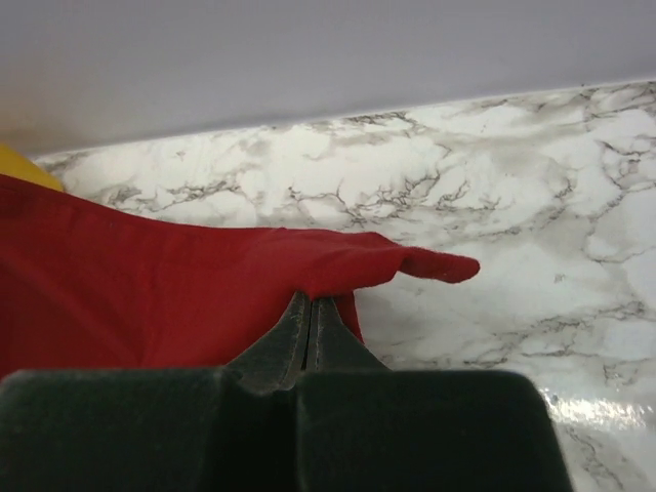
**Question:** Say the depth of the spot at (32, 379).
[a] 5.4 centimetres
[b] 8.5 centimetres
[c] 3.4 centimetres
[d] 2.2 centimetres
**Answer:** c

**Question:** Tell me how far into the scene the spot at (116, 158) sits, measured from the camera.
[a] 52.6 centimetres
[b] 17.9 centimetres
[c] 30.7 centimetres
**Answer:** a

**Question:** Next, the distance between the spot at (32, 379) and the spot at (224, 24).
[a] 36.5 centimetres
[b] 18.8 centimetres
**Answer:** a

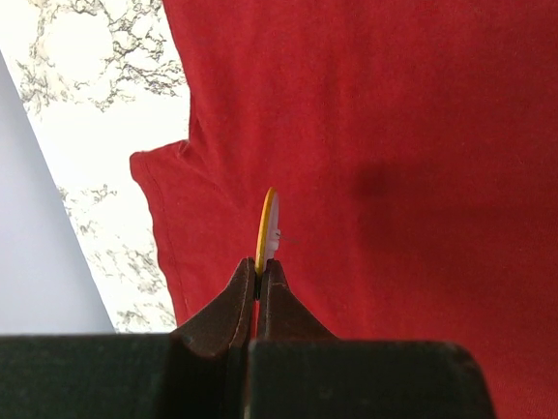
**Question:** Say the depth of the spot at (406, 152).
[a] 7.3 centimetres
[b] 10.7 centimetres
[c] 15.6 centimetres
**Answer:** c

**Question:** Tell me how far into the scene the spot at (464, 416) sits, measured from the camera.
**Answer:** 2.9 centimetres

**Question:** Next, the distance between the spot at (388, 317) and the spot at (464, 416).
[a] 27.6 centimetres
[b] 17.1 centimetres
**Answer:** b

